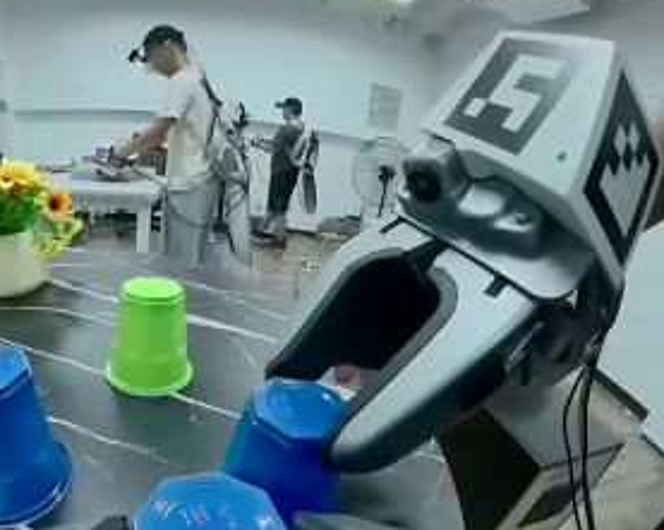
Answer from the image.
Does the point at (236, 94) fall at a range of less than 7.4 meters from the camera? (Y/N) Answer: Y.
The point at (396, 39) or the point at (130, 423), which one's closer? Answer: The point at (130, 423).
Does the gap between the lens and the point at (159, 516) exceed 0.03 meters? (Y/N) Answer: Y.
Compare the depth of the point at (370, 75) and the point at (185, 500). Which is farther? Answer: The point at (370, 75) is more distant.
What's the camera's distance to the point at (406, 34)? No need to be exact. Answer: Roughly 5.1 meters from the viewpoint.
